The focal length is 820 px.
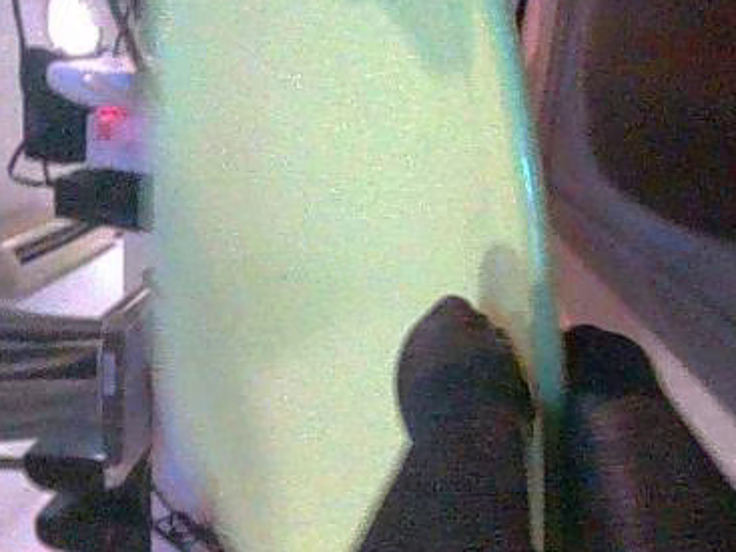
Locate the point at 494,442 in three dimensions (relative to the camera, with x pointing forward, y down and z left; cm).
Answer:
(7.3, 1.5, -1.2)

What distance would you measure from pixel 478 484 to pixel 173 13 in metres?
0.201

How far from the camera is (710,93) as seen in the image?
1.301 feet

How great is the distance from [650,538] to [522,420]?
21mm

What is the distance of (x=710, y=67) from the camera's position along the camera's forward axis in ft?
1.322

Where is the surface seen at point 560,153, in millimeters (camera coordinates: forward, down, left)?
(436, -65, -104)

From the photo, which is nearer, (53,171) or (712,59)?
(712,59)

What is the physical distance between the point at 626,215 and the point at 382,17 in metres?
0.202

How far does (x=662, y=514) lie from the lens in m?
0.063

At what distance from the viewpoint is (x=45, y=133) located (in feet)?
1.918

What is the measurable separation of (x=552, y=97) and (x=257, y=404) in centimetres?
31.2

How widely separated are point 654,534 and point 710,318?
168 mm

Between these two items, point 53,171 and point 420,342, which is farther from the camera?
point 53,171

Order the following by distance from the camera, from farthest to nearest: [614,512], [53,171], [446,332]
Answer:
[53,171] > [446,332] > [614,512]

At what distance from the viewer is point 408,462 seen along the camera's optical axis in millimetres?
72

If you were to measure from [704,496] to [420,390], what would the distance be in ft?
0.103

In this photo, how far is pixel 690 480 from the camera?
0.065 metres

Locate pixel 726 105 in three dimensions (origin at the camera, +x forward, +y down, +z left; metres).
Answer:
(0.391, -0.085, -0.178)

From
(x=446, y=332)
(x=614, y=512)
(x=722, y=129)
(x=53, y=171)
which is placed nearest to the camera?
(x=614, y=512)

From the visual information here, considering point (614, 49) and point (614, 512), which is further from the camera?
point (614, 49)

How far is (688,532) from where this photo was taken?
0.061 m

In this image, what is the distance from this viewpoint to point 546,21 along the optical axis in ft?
1.602

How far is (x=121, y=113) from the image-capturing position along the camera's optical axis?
57.0 centimetres
